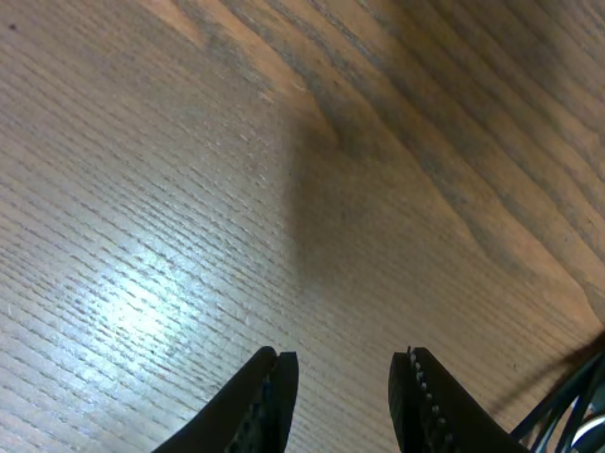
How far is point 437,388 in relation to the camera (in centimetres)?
7.1

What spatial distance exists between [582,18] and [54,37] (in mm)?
201

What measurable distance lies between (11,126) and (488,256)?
0.618 ft

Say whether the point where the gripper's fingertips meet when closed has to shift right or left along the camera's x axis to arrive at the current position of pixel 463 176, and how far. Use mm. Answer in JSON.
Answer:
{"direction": "right", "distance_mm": 58}

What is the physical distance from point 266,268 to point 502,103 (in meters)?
0.117

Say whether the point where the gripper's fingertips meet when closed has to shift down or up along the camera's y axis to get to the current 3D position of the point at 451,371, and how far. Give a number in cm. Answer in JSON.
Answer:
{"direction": "down", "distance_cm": 3.1}

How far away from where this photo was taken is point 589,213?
0.553ft

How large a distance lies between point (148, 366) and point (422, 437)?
0.125 m

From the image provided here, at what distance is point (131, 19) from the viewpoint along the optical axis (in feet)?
0.491

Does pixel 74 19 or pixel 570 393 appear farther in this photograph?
pixel 570 393

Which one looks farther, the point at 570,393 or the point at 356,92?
the point at 570,393

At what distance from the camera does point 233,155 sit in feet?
0.519

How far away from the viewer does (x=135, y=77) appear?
0.500 ft

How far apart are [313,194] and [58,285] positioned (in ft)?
0.334

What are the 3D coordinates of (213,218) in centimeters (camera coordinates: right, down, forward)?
(-3.3, -0.3, 16.2)

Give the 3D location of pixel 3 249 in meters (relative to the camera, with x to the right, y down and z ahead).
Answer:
(-0.108, 0.009, 0.160)

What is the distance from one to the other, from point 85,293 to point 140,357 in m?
0.033

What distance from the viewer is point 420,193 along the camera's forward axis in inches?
6.44

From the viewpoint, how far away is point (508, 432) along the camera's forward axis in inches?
7.21

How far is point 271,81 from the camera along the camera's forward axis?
6.09 inches

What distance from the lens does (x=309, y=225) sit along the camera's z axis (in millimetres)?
164

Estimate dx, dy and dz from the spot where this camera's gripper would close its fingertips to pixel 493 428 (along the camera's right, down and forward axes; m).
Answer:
(0.019, -0.004, -0.037)

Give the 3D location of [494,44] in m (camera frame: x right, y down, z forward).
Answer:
(0.077, -0.073, 0.156)

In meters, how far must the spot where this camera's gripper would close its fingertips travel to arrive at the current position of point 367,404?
0.096
